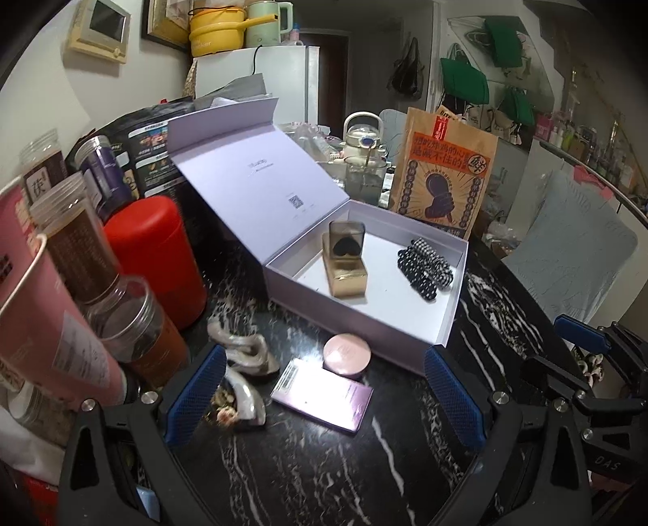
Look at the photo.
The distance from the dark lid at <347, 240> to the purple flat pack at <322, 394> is 18 cm.
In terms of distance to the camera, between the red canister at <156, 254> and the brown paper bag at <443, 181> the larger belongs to the brown paper bag.
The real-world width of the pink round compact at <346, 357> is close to 5 cm.
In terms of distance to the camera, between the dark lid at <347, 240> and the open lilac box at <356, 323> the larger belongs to the dark lid.
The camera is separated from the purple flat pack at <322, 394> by 22 cm.
